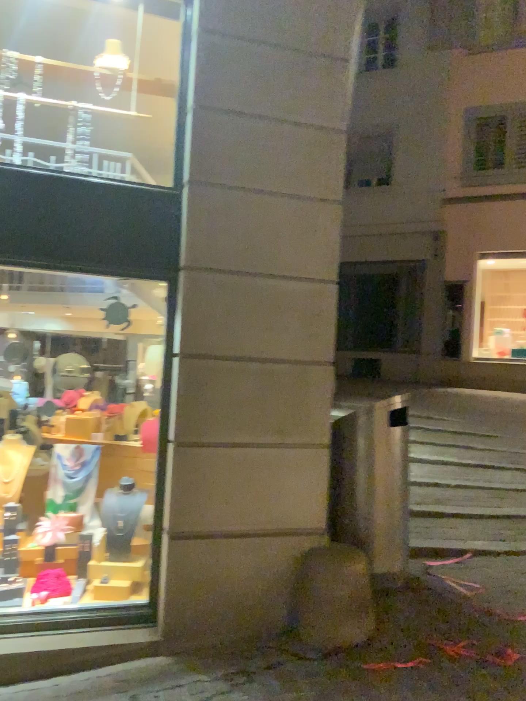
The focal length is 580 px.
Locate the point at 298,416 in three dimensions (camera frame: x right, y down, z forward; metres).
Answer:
(0.21, 0.42, 3.30)

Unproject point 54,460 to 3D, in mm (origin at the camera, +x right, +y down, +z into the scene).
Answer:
(-1361, 771, 3834)

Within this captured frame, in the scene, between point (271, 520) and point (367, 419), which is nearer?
point (271, 520)

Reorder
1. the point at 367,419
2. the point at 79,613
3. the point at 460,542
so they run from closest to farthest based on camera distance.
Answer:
the point at 79,613 → the point at 367,419 → the point at 460,542

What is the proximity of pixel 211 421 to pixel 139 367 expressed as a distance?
0.52m

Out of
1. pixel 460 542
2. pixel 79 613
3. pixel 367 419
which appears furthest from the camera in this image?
pixel 460 542

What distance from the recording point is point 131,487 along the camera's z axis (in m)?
3.50

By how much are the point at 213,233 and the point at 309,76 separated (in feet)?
3.54

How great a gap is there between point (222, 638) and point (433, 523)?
2086 millimetres

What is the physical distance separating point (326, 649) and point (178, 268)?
83.2 inches

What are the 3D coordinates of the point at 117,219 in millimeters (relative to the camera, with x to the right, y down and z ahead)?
(-786, -675, 3180)

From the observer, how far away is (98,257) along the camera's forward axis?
3146 millimetres

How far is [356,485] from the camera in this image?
11.7ft

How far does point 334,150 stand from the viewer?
339 centimetres

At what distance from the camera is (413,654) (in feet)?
9.48

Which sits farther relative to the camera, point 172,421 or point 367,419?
point 367,419

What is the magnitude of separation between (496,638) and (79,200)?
316 cm

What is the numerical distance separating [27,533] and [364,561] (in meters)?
2.06

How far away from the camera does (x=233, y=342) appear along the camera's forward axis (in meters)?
3.20

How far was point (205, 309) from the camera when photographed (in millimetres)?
3158

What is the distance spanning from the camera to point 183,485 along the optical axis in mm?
3105

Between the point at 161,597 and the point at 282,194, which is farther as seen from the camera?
the point at 282,194

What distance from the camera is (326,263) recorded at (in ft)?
11.0
